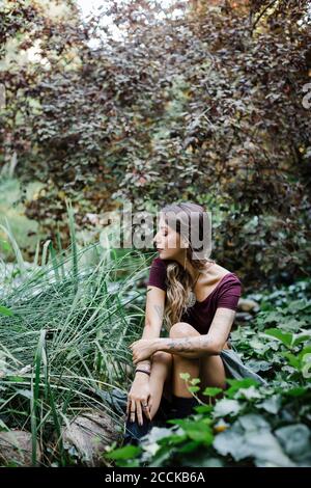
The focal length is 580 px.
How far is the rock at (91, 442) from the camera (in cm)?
256.8
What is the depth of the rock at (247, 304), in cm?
524.6
